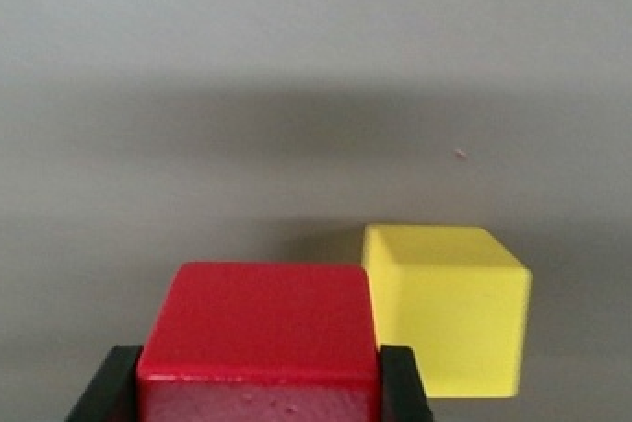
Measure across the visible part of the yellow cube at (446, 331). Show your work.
True span ≈ 6.5 cm
Edges: (446, 227), (446, 397)
Apparent span = 397 - 227 = 170 px
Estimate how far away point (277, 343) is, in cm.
15.1
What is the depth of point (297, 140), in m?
0.285
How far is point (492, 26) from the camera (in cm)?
28.5
